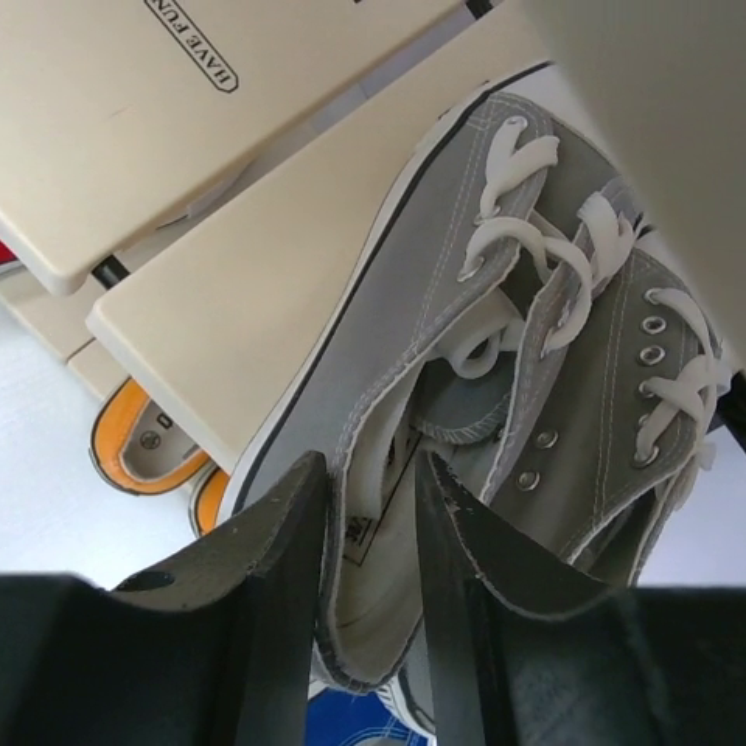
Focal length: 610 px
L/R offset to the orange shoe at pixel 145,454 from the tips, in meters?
It's 0.121m to the left.

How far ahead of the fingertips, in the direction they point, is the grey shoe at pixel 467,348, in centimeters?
Looks like 3.7cm.

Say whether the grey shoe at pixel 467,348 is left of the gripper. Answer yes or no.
No.

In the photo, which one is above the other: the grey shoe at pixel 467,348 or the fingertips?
In the photo, the grey shoe at pixel 467,348 is above the fingertips.

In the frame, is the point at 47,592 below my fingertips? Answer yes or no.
Yes.

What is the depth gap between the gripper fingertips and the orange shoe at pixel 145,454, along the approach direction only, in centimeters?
Something like 9.3cm.

